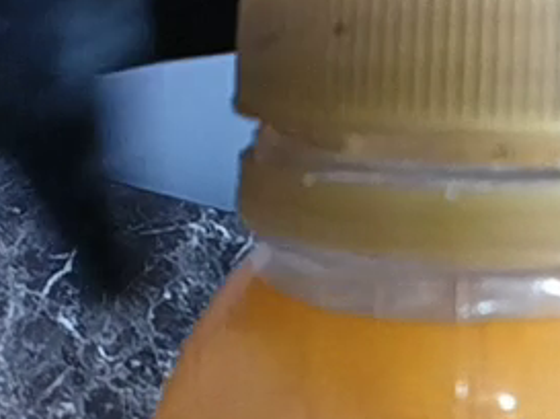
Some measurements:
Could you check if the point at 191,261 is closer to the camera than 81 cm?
Yes.
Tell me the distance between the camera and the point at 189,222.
67.8 cm.
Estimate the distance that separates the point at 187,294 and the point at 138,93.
24.6 cm.
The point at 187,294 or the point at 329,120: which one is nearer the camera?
The point at 329,120.
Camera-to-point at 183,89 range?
71.5 cm.
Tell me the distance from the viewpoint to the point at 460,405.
4.8 cm.
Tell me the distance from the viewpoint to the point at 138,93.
72.0 cm.
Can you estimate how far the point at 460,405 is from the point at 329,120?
2.3 cm.
